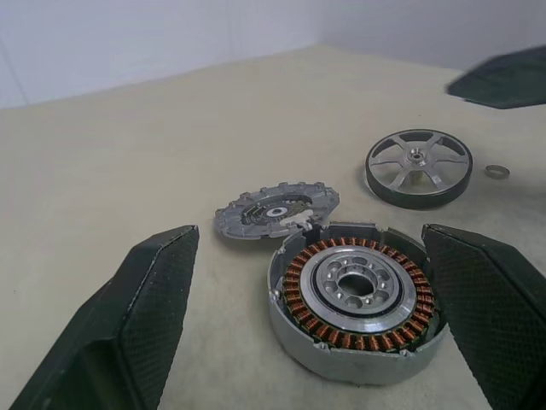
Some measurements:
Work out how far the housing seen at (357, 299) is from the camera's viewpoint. About 13.3 centimetres.
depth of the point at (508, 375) About 6.5 centimetres.
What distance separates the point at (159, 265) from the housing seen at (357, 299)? About 8.8 centimetres.
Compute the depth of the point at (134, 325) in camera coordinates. About 6.0 centimetres.
